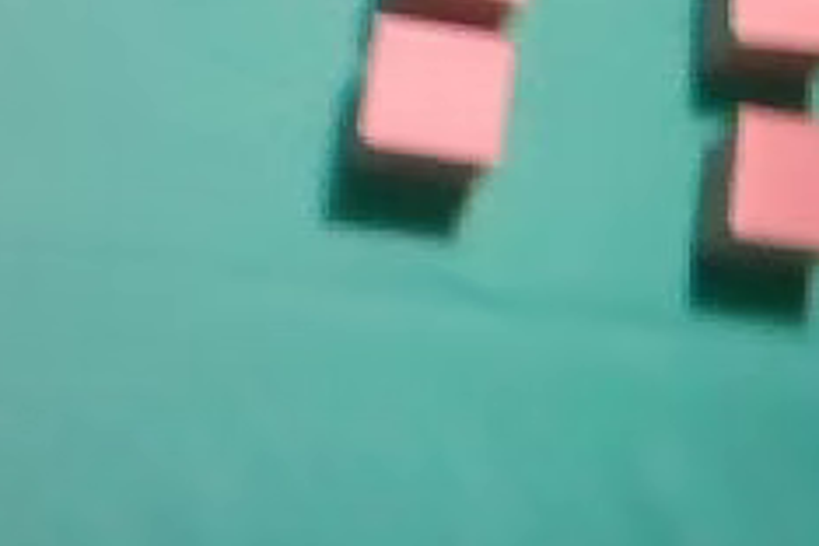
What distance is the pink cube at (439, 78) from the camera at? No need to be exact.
Around 14 in.
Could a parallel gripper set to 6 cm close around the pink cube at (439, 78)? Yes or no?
Yes.
